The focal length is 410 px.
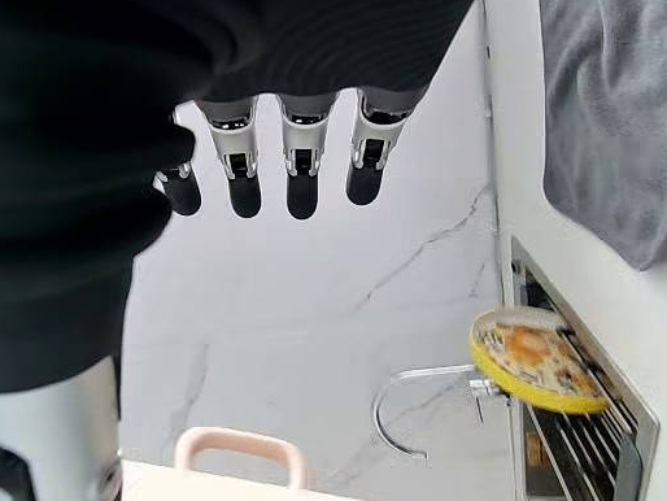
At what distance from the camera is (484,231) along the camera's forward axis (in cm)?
80.8

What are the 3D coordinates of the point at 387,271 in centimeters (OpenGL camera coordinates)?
(10.5, -4.5, -83.6)

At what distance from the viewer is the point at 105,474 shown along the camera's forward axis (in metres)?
0.078

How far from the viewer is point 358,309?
864 millimetres

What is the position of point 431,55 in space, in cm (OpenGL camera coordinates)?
(2.2, 4.4, -9.8)

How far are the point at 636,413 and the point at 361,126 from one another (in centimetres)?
42.4

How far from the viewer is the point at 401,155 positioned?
2.494ft

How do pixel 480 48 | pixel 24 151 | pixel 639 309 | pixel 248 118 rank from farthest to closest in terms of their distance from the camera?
1. pixel 480 48
2. pixel 639 309
3. pixel 248 118
4. pixel 24 151

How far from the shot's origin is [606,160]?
1.374ft

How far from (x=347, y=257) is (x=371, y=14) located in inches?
29.01

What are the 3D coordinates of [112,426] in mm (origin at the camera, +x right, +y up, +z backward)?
(-44, -35, -76)

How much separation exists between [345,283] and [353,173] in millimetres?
661

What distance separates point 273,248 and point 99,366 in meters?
0.721

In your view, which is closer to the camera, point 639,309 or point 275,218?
point 639,309

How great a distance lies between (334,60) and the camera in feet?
0.294

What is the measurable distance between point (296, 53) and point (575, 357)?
0.558 m

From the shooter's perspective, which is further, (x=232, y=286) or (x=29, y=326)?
(x=232, y=286)

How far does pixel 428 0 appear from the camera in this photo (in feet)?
0.263

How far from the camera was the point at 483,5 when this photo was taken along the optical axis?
0.716m

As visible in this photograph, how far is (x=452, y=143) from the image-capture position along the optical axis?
75.2 cm

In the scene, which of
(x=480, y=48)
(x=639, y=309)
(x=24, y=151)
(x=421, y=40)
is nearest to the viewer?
(x=24, y=151)

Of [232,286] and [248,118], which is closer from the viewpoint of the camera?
[248,118]

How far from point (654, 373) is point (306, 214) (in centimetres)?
36.4
